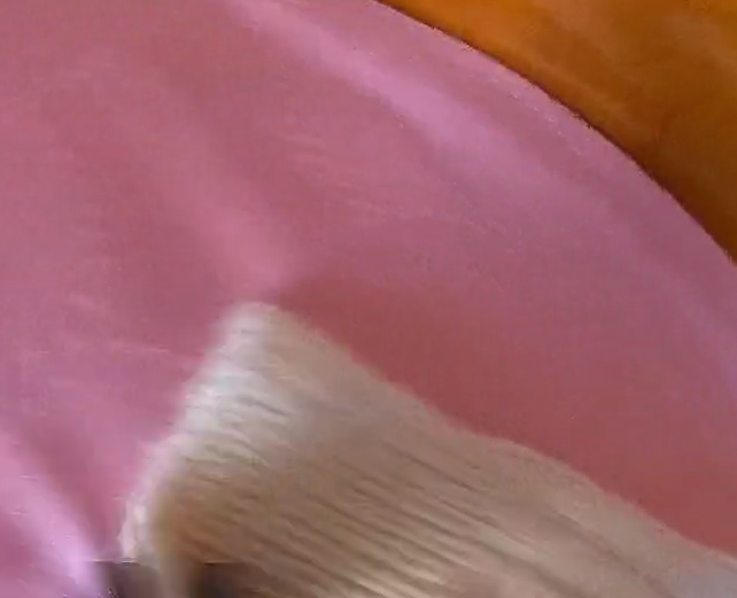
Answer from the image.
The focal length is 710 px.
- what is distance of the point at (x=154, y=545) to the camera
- Approximately 4 in
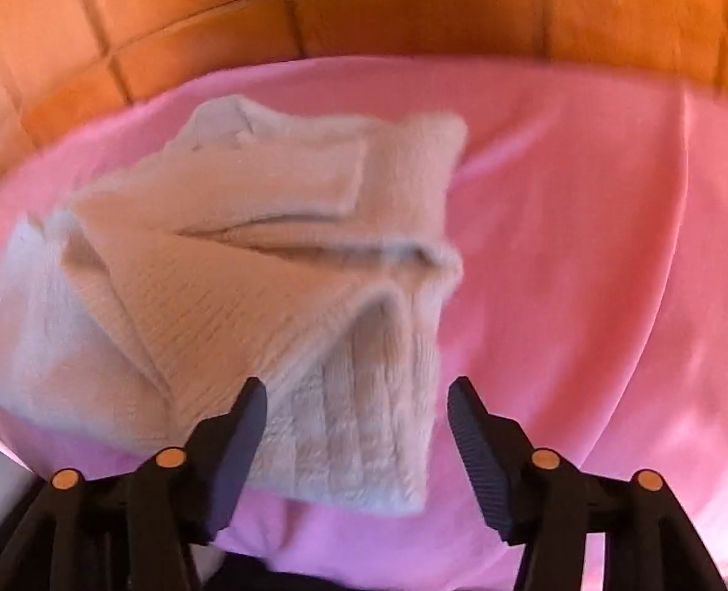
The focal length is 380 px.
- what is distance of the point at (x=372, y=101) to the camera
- Approximately 17 in
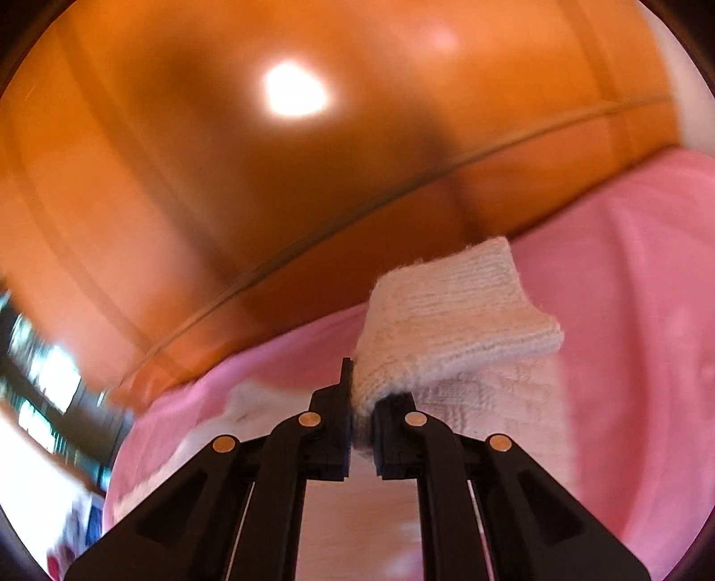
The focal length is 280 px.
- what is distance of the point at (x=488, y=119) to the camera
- Approximately 13 in
